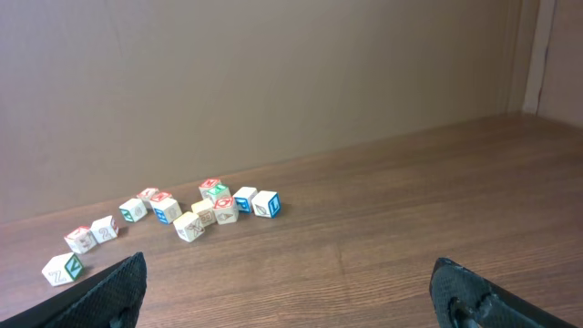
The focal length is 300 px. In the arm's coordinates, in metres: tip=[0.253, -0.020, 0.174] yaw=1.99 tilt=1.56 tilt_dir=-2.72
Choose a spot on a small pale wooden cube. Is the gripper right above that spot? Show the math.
Small pale wooden cube: at (61, 271)
Spot straight below the gripper: below the image
Gap right in the image ≈ -0.349 m
Gap up in the image ≈ 0.224 m
Image right, in the arm's axes = (cos(yaw), sin(yaw)) = (cos(1.99), sin(1.99)) = (-0.407, 0.913)
Image up, in the arm's axes = (-sin(yaw), cos(yaw)) = (-0.913, -0.407)
Move = gap right · image right + gap up · image up = -0.349 · (-0.407, 0.913) + 0.224 · (-0.913, -0.407) = (-0.062, -0.410) m
Goal = tip + move = (0.253, -0.020) + (-0.062, -0.410) = (0.191, -0.430) m
Distance to move = √((-0.062)² + (-0.410)²) = 0.415 m
Lined up (within 0.02 m)? 0.415 ≥ 0.02, so no
